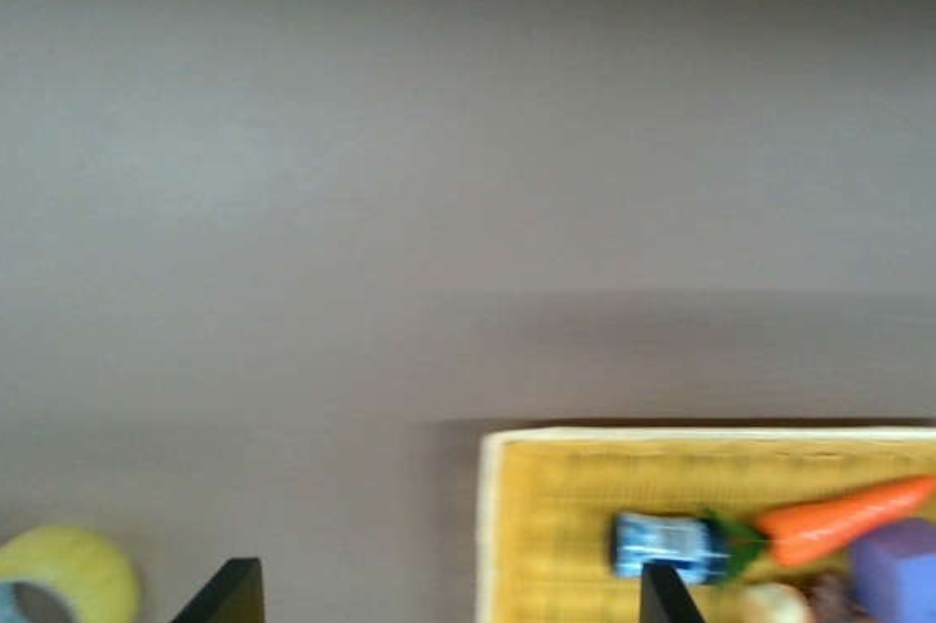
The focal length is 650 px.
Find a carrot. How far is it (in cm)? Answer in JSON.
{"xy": [847, 519], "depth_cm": 46.3}
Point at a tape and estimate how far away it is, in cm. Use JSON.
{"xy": [95, 573], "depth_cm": 46.0}
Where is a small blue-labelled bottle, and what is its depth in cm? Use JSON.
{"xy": [664, 544], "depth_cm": 45.0}
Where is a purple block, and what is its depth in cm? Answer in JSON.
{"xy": [916, 582], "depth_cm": 44.0}
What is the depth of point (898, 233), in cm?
46.2
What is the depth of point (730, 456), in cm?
47.8
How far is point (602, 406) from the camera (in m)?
0.476
